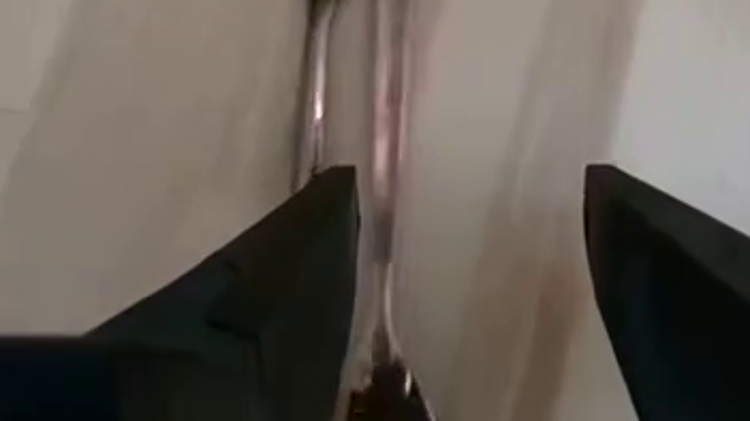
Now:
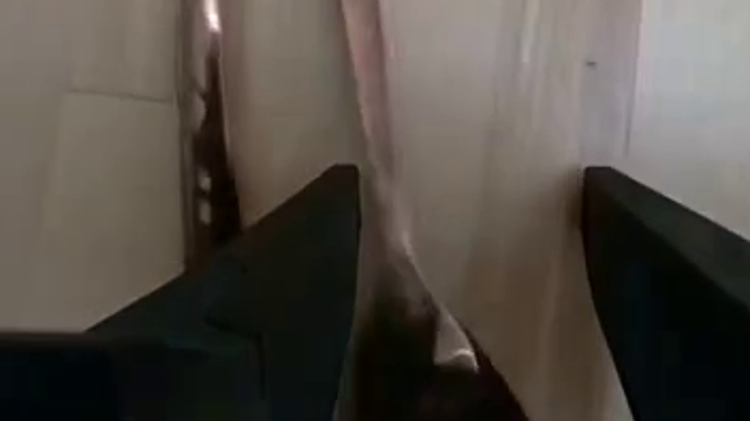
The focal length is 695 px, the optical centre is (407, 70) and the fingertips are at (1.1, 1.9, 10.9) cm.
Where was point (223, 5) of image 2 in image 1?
[323, 133]
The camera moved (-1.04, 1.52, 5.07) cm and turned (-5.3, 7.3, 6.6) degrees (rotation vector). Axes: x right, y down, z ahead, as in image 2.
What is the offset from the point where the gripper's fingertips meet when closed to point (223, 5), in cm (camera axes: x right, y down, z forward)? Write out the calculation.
Same point in image 1: (323, 133)
Lens distortion: small
With the camera's turn undone = (323, 133) rotated by (5.3, -7.3, -6.6) degrees = (236, 84)
Shift in y = 84 − 5 = 79 px
Pixels from centre = 84 − 70 = 14 px
Depth = (focal length × move down − pixels from centre × move ahead) ÷ shift = (695 × 1.52 − 14 × 5.07) ÷ 79 = (1056.4 − 70.98) ÷ 79 = 985.42 ÷ 79 = 12.5 cm
Right of the camera = (x − centre x) × depth ÷ focal length = (223 − 407) × 12.5 ÷ 695 = -3.3 cm
Down from the camera = (y − centre y) × depth ÷ focal length = (5 − 70) × 12.5 ÷ 695 = -1.2 cm
Offset = (right, down, depth) − fingertips = (-3.3, -1.2, 12.5) − (1.1, 1.9, 10.9) = (-4.4, -3.1, 1.6) cm
Between the fingers? no
